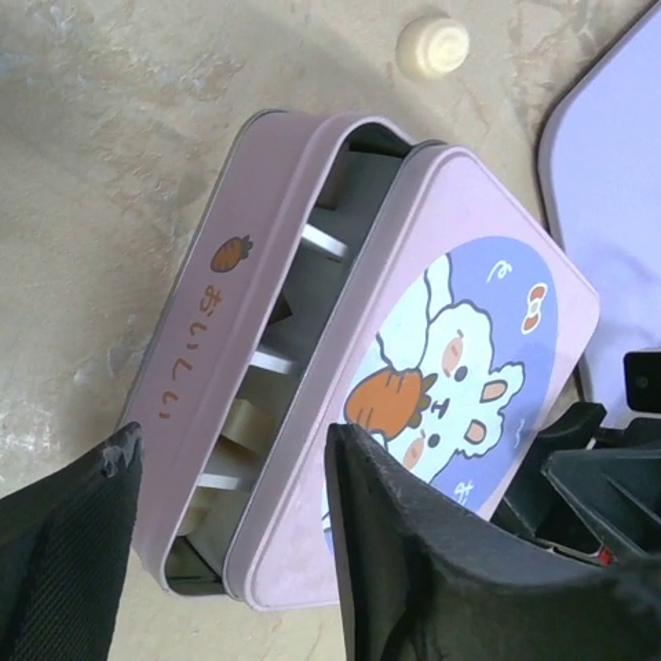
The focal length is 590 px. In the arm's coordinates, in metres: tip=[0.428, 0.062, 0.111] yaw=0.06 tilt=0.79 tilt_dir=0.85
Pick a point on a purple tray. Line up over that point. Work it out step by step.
Purple tray: pixel (628, 150)
Spot straight below the gripper: (106, 338)
Gap right in the picture ≈ 0.368 m
Gap up in the picture ≈ 0.071 m
Picture right, in the arm's axes = (cos(yaw), sin(yaw)) = (cos(0.06), sin(0.06)) = (0.998, 0.060)
Picture up, in the arm's axes = (-sin(yaw), cos(yaw)) = (-0.060, 0.998)
Move = gap right × picture right + gap up × picture up = 0.368 × (0.998, 0.060) + 0.071 × (-0.060, 0.998) = (0.363, 0.093) m
Target = tip + move = (0.428, 0.062) + (0.363, 0.093) = (0.791, 0.155) m
Distance to move = √(0.363² + 0.093²) = 0.375 m
Lined up before the move (within 0.02 m)? 0.375 ≥ 0.02, so no
